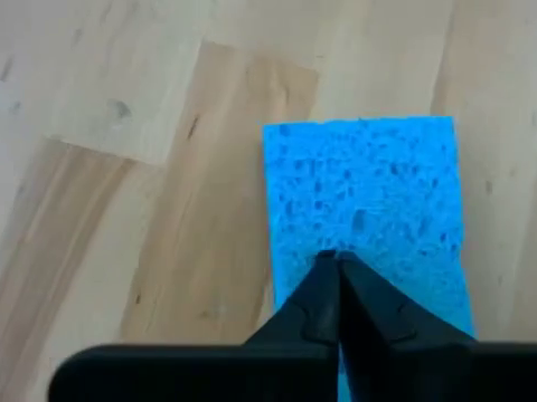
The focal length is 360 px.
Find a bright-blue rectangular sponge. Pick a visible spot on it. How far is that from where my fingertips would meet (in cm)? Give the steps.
Where the fingertips would meet: pixel (336, 268), depth: about 11.0 cm
Bright-blue rectangular sponge: pixel (363, 173), depth: about 10.7 cm
Ahead = object depth - fingertip depth = 10.7 - 11.0 = -0.3 cm
Right of the fingertips: about 0.8 cm
Down from the fingertips: about -2.8 cm
Distance = sqrt(ahead^2 + right^2 + down^2) = sqrt((-0.3)^2 + 0.8^2 + (-2.8)^2) = 2.9 cm
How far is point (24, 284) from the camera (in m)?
0.113
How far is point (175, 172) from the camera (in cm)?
11.9
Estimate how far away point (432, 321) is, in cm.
6.6
